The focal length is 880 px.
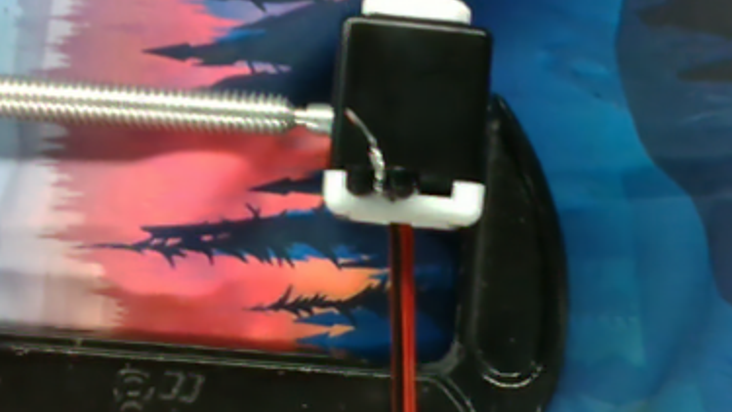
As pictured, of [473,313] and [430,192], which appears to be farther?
[473,313]

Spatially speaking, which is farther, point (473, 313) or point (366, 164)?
point (473, 313)

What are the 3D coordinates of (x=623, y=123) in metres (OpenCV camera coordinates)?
(0.097, -0.031, 0.330)

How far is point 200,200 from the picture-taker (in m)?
0.33

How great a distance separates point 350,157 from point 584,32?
5.16 inches

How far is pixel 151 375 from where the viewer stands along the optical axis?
317 mm

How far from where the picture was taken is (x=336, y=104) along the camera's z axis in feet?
0.83

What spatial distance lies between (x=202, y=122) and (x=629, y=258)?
0.16m

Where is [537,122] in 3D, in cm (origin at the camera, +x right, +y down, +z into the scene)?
(6.5, -3.2, 33.1)

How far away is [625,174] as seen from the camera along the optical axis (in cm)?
32.5

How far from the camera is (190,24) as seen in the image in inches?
13.10

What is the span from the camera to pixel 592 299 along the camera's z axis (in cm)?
31.6

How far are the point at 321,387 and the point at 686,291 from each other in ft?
0.46

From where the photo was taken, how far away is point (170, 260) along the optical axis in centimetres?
32.7

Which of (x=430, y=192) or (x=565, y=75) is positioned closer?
(x=430, y=192)

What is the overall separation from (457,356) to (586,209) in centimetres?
7.2

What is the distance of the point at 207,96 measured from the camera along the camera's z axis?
1.031 feet

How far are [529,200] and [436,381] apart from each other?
73 millimetres

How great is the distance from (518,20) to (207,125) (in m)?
0.12

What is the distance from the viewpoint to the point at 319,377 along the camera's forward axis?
12.44 inches

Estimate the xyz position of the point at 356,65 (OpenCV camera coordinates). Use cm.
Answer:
(-0.3, -4.0, 25.4)
